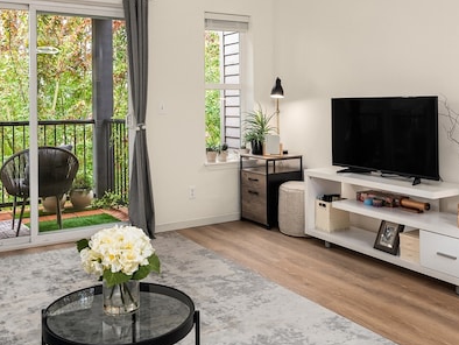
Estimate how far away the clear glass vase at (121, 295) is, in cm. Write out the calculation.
Edge pixels: (103, 297), (139, 297)
True span ~ 14.4 cm
Apparent span = 139 - 103 = 36 px
Focal length ~ 480 px
Distance = focal length * true span / apparent span = 480 * 14.4 / 36 = 192.0 cm
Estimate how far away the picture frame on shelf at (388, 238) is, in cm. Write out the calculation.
Edge pixels: (393, 222), (385, 253)
True span ~ 24.1 cm
Apparent span = sqrt((393 - 385)**2 + (253 - 222)**2) = 32 px
Distance = focal length * true span / apparent span = 480 * 24.1 / 32 = 361.5 cm
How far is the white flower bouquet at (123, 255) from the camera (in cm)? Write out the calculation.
Edge pixels: (79, 256), (157, 256)
True span ~ 29.8 cm
Apparent span = 157 - 79 = 78 px
Distance = focal length * true span / apparent span = 480 * 29.8 / 78 = 183.4 cm
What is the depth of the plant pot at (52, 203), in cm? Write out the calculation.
Edge pixels: (42, 204), (65, 204)
True span ~ 21.4 cm
Apparent span = 65 - 42 = 23 px
Distance = focal length * true span / apparent span = 480 * 21.4 / 23 = 446.6 cm
